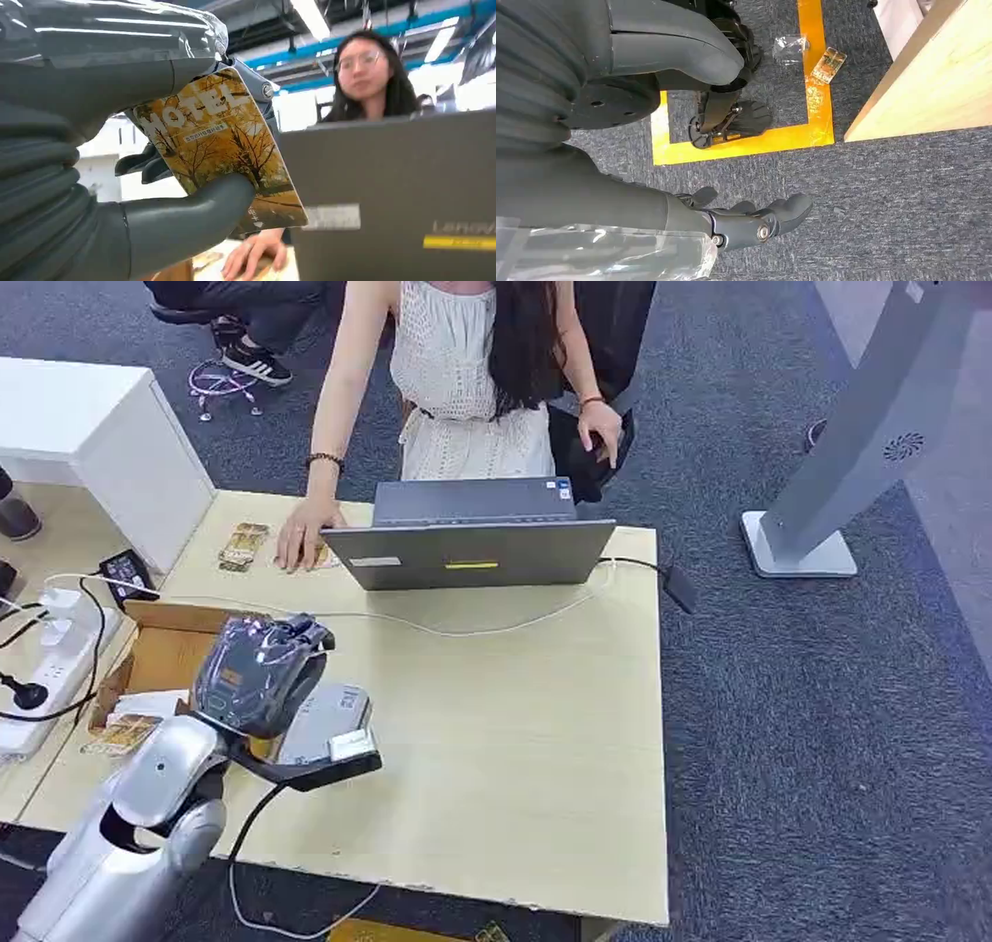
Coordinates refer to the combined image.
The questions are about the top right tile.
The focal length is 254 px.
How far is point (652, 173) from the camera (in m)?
0.782
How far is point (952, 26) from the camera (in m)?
0.123
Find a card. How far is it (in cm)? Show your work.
Location: (828, 62)
Edges: (819, 79), (837, 51)
Size in pixels = sqrt((837 - 819)^2 + (79 - 51)^2) = 33 px
True size ≈ 8.6 cm
Distance = focal length * true size / size in pixels = 254 * 8.6 / 33 = 66.2 cm
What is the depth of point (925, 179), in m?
0.573
